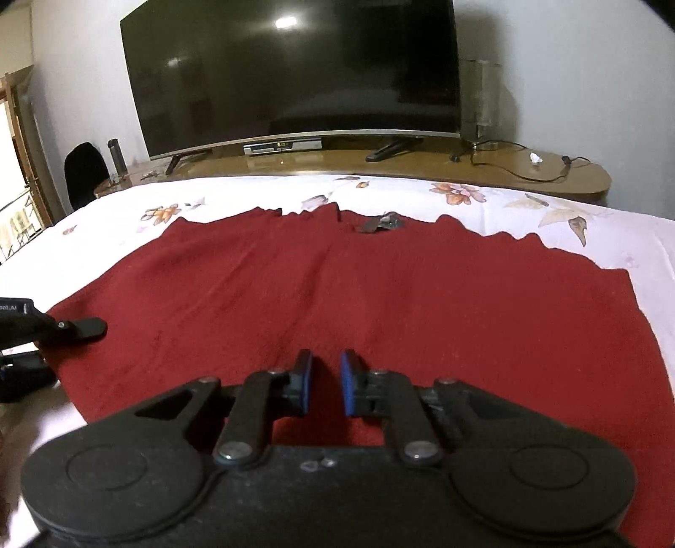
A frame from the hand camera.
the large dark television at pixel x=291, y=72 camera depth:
28.2 in
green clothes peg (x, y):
not in frame
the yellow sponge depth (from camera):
yellow sponge not found
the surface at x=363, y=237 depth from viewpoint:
9.7 in
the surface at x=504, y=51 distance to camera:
25.3 in
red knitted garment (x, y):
x=380, y=295
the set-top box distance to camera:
34.6 in
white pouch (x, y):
not in frame
